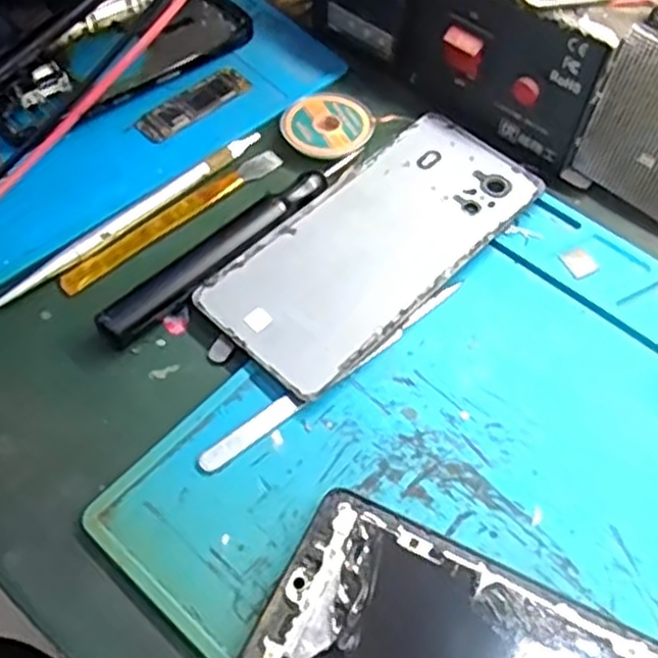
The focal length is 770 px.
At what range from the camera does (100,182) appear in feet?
1.22

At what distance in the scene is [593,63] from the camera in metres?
0.31

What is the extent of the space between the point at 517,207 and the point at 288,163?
0.11m

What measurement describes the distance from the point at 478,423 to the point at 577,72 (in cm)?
15.4

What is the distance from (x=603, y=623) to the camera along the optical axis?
259mm

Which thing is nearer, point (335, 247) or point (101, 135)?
point (335, 247)

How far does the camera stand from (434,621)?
25.8cm

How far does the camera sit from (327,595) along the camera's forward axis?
26.2 cm

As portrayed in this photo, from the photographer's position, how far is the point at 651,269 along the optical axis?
340 millimetres

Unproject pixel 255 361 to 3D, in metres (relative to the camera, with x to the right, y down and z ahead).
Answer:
(-0.030, 0.013, 0.314)

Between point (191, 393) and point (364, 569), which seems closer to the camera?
point (364, 569)

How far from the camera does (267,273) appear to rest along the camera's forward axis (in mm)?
334

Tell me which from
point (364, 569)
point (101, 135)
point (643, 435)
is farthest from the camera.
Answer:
point (101, 135)

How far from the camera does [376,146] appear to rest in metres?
0.37

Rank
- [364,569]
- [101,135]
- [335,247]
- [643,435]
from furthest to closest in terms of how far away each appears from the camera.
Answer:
[101,135] > [335,247] > [643,435] > [364,569]

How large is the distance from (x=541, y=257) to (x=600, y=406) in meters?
0.08

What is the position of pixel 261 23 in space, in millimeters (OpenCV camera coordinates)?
(-38, -171, 424)

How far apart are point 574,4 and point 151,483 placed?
253mm

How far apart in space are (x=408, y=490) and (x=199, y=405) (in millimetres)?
89

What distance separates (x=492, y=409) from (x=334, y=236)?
0.10m

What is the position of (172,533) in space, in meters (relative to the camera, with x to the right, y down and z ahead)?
(-0.056, 0.074, 0.281)

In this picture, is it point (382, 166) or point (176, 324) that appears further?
point (382, 166)

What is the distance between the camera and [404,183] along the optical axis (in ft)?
1.18
